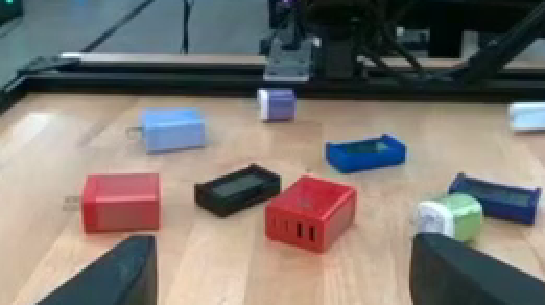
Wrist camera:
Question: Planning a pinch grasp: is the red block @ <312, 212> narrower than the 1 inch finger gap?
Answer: No

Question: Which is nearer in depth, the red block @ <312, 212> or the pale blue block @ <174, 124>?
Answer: The red block

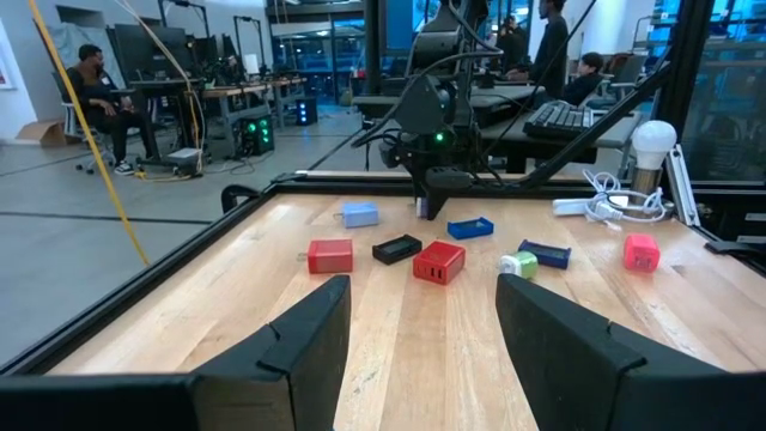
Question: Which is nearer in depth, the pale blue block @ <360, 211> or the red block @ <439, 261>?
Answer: The red block

